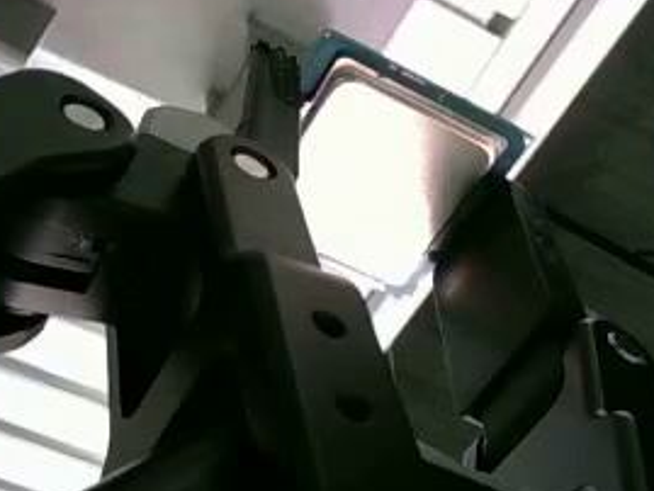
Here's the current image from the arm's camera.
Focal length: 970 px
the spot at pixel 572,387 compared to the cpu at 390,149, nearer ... The spot at pixel 572,387.
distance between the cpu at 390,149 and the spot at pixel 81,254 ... 0.059 metres.
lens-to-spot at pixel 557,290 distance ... 0.132 metres.
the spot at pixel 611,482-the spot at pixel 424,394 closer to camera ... The spot at pixel 611,482.
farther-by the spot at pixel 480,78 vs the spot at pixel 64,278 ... 0.249 metres.
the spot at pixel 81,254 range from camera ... 0.108 metres.
